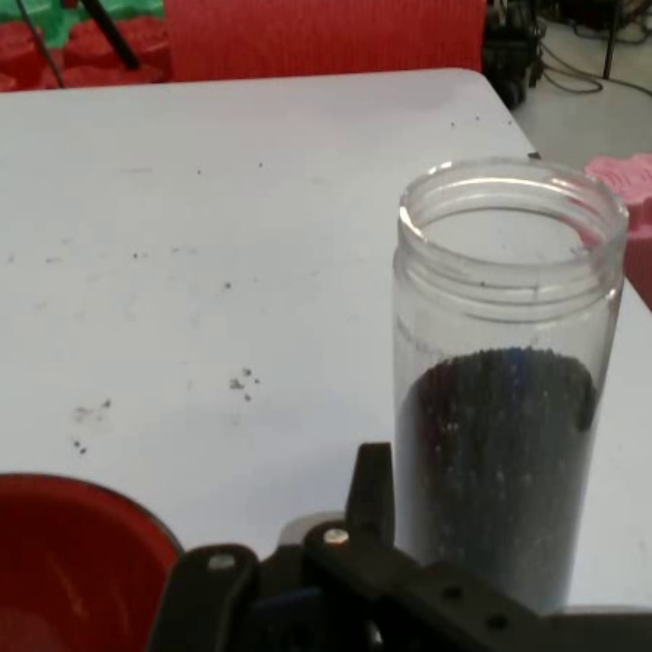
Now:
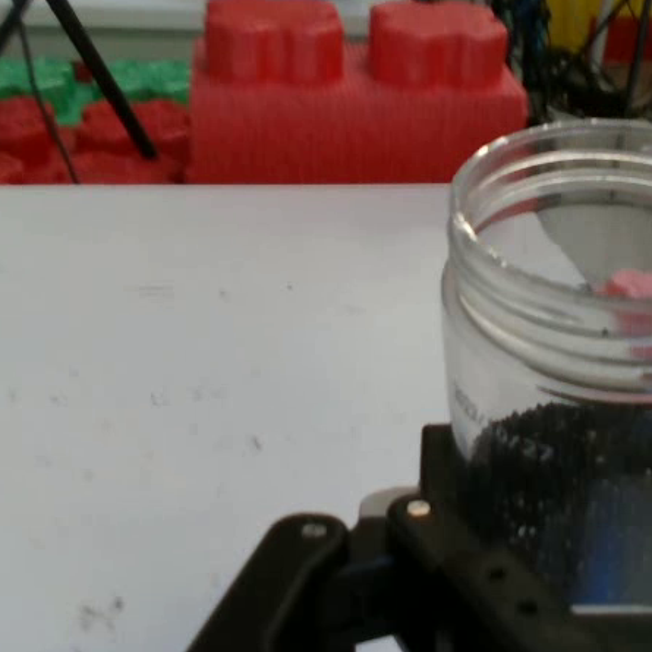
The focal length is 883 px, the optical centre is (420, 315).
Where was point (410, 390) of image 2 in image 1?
[369, 241]
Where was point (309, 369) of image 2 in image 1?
[278, 229]
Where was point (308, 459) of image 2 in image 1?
[276, 297]
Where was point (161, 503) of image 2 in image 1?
[148, 334]
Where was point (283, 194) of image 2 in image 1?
[255, 87]
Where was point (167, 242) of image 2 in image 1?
[148, 132]
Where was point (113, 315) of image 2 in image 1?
[101, 193]
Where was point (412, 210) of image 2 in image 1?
[376, 94]
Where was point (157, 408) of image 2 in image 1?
[142, 263]
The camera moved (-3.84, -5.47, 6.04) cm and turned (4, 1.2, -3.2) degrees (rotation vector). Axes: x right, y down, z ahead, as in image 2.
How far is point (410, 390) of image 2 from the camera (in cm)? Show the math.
In image 1: (369, 241)
Lens distortion: small
Corrected for the turn = (369, 241) rotated by (-4, -1.2, 3.2) degrees = (353, 299)
Shift in y = 299 − 390 = -91 px
Pixels from centre = 299 − 315 = -16 px
Depth = (focal length × move down − pixels from centre × move ahead) ÷ shift = (883 × (-5.47) − (-16) × 6.04) ÷ (-91) = (-4830.01 − (-96.64)) ÷ (-91) = -4733.37 ÷ (-91) = 52.0 cm
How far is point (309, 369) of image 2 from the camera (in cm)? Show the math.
In image 1: (278, 229)
Lens distortion: small
Corrected for the turn = (278, 229) rotated by (-4, -1.2, 3.2) degrees = (263, 282)
Shift in y = 282 − 369 = -87 px
Pixels from centre = 282 − 315 = -33 px
Depth = (focal length × move down − pixels from centre × move ahead) ÷ shift = (883 × (-5.47) − (-33) × 6.04) ÷ (-87) = (-4830.01 − (-199.32)) ÷ (-87) = -4630.69 ÷ (-87) = 53.2 cm
